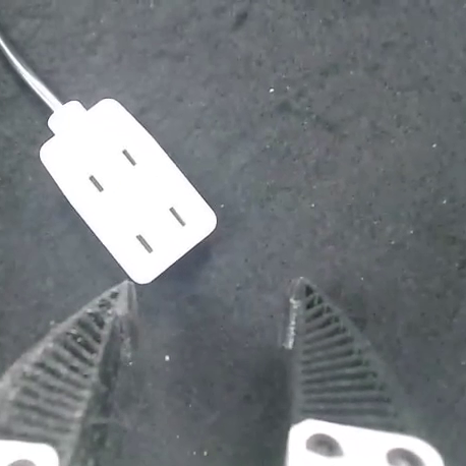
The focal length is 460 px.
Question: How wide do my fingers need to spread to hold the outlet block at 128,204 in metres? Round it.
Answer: 0.03

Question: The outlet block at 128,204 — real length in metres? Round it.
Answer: 0.06

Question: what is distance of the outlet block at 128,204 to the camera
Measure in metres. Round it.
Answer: 0.13

